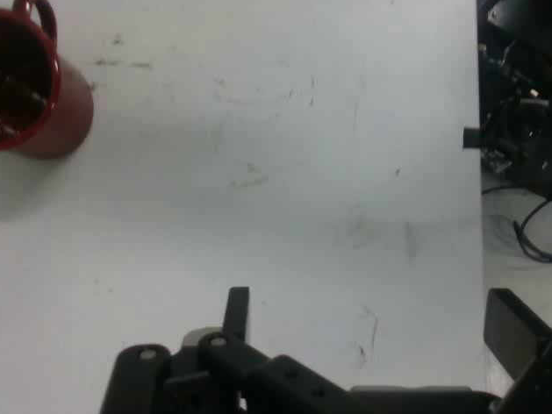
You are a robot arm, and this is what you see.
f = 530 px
**Quick check: how far is the spot at pixel 247,139 from the spot at pixel 198,182?
a) 5.7 centimetres
b) 3.3 centimetres**
a

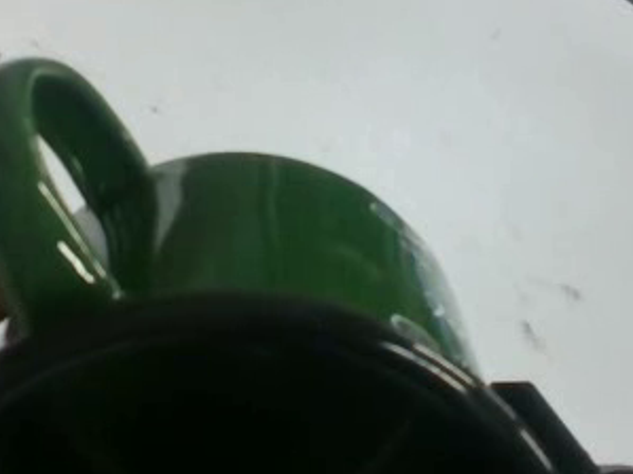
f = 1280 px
**Quick check: how far is the spot at pixel 24,248 from the spot at pixel 530,252?
a) 42.3 centimetres
b) 19.2 centimetres**
a

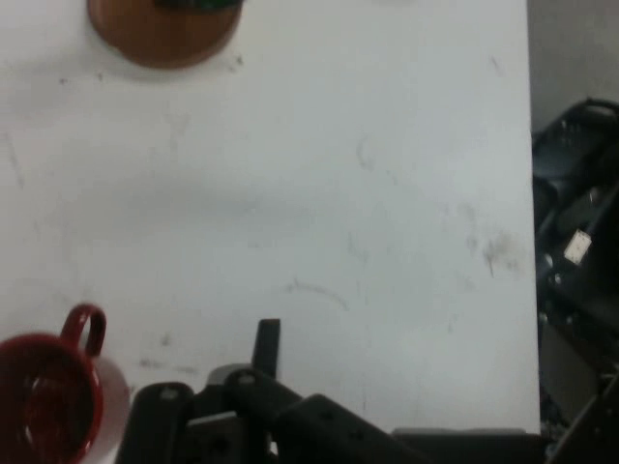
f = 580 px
**Quick check: how far is the spot at pixel 395,26 from the spot at pixel 593,285?
a) 94.8 centimetres
b) 50.0 centimetres**
b

